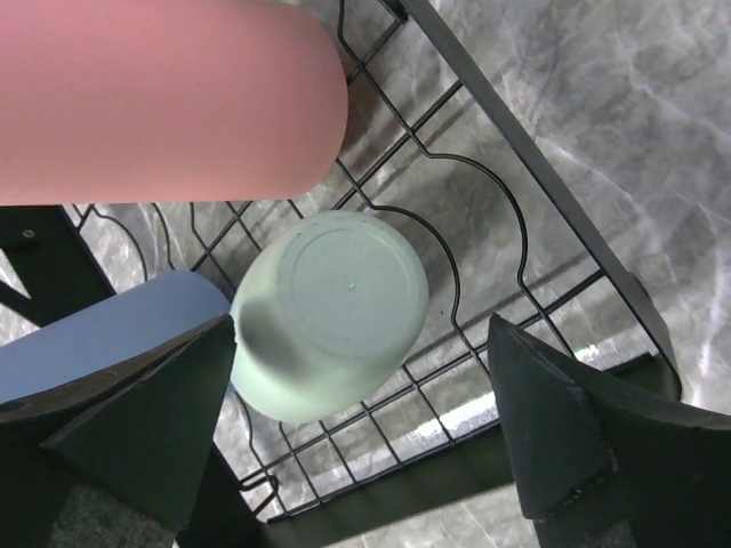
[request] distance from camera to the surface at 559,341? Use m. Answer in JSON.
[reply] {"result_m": 0.201}
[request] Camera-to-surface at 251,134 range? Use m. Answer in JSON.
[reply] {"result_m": 0.158}
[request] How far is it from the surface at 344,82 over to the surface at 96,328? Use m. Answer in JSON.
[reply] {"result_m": 0.163}
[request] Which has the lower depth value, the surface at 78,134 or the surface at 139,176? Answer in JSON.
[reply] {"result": "surface at 78,134"}
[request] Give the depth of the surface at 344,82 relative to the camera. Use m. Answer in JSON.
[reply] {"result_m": 0.192}
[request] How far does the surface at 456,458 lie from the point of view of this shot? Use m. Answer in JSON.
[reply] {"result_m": 0.198}
